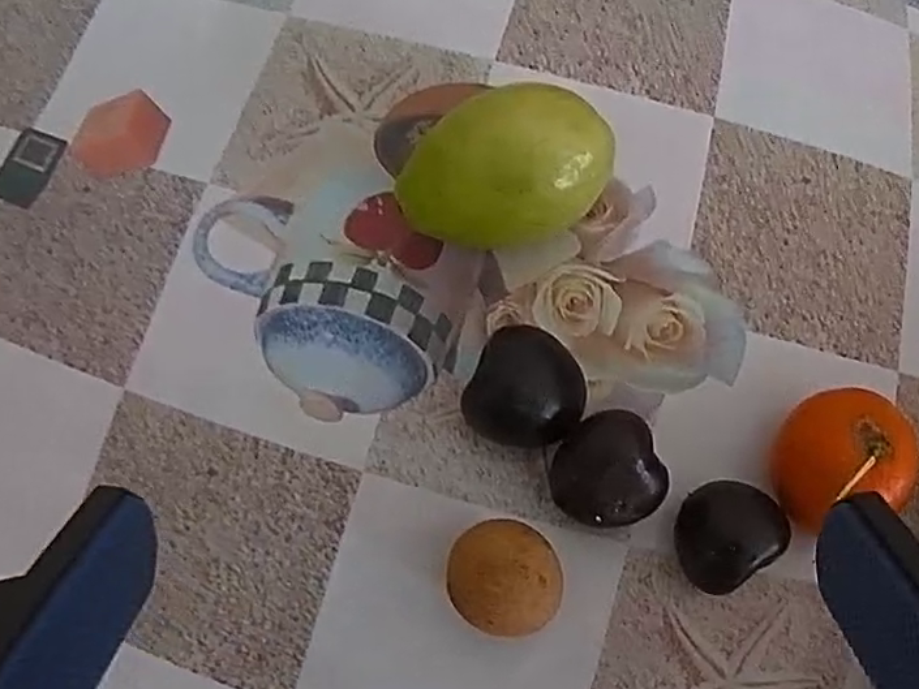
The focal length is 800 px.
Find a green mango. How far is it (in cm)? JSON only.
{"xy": [512, 167], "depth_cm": 18.5}
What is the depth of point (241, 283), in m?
0.206
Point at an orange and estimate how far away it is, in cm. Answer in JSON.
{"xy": [845, 443], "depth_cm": 16.4}
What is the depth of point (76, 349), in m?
0.197
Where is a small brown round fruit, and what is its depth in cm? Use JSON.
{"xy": [505, 584], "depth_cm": 15.9}
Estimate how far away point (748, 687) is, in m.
0.170
